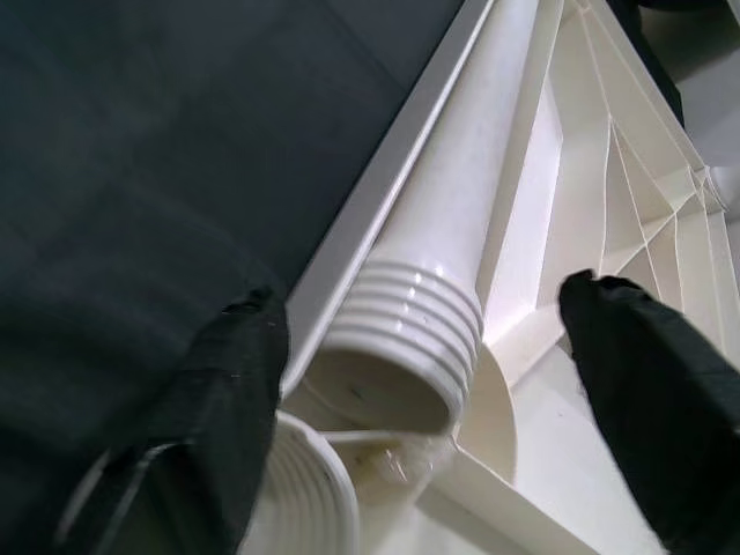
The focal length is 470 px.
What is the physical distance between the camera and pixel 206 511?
0.062 metres

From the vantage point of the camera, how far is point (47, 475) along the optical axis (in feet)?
0.348

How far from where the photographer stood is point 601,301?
8.6 cm

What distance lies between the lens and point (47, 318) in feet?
0.383

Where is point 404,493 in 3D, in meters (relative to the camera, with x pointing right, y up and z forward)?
(0.009, -0.058, 0.122)

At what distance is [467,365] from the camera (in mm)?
121

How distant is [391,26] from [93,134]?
0.202 m

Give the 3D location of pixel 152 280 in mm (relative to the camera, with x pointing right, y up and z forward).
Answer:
(-64, -2, 137)

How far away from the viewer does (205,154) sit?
0.165 m

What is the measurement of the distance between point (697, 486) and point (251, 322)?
72 millimetres

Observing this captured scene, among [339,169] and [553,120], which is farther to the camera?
[553,120]

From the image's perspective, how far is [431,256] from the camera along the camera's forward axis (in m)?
0.133

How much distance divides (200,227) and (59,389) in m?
0.062

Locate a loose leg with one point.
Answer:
[464, 208]

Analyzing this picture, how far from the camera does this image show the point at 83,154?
137 mm

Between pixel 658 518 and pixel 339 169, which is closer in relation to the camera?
pixel 658 518

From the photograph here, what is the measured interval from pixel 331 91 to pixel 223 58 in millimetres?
56

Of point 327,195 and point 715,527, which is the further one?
point 327,195
